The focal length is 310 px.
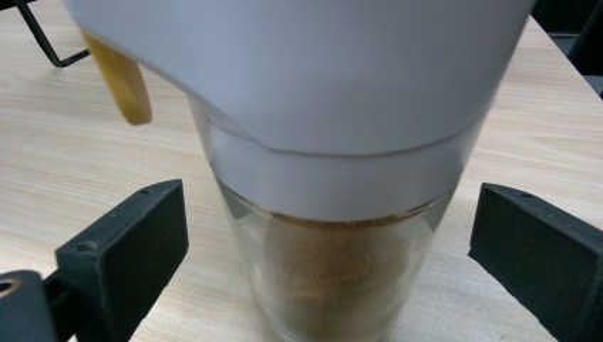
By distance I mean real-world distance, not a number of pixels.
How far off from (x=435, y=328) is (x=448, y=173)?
10.7 cm

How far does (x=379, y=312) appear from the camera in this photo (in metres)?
0.11

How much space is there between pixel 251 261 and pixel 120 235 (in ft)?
0.14

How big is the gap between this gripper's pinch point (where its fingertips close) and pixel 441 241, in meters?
0.10

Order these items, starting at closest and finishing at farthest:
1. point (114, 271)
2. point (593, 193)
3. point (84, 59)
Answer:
1. point (114, 271)
2. point (593, 193)
3. point (84, 59)

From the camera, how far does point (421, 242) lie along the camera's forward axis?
0.281 feet

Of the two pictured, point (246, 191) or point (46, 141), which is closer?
point (246, 191)

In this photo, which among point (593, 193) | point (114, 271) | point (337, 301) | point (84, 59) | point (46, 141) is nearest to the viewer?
point (114, 271)

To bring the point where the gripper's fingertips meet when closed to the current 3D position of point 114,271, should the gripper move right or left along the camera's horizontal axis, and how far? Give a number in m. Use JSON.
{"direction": "left", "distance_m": 0.044}

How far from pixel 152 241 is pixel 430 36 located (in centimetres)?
7.0

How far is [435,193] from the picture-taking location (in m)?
0.07

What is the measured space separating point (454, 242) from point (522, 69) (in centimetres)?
26.2

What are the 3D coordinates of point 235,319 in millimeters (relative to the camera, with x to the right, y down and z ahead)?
(-32, 72, 148)

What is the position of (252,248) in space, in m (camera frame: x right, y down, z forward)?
(-0.014, 0.022, 0.088)

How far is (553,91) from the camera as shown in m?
0.29

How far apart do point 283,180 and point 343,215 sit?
0.02 metres

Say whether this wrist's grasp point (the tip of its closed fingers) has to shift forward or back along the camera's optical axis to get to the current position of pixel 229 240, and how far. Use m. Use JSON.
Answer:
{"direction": "forward", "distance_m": 0.070}

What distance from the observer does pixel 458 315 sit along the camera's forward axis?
14.4 centimetres

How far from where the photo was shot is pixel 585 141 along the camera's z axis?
231 millimetres

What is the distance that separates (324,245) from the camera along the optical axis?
7.5 cm

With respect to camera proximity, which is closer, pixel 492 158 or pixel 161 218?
pixel 161 218

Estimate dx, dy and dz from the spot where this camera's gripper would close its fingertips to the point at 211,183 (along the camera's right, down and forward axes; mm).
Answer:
(-72, 2, 107)

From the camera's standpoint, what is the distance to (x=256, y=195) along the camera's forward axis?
0.07m

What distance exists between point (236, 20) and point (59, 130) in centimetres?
32.1

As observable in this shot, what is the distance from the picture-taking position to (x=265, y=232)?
7.8cm

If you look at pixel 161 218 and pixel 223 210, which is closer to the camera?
pixel 161 218

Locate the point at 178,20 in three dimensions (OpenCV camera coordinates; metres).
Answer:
(-0.017, -0.021, 0.044)
